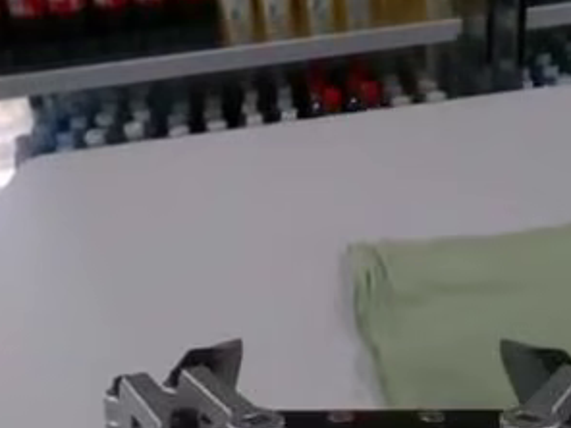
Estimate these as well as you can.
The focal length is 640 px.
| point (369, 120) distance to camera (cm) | 65.4 |
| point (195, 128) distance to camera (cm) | 127.6 |
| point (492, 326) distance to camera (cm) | 38.4 |
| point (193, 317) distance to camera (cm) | 43.3 |
